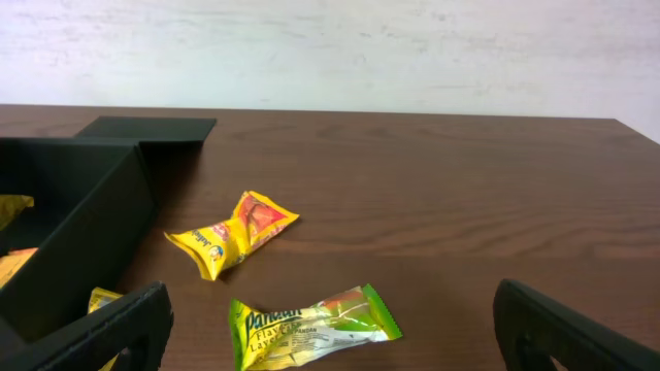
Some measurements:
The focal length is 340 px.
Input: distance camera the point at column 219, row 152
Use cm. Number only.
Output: 47.8
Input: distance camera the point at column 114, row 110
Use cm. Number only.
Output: 58.5
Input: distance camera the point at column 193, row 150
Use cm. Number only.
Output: 47.9
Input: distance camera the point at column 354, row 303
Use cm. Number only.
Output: 25.8
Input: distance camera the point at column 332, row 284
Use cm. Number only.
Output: 29.6
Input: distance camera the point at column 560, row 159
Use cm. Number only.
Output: 49.0
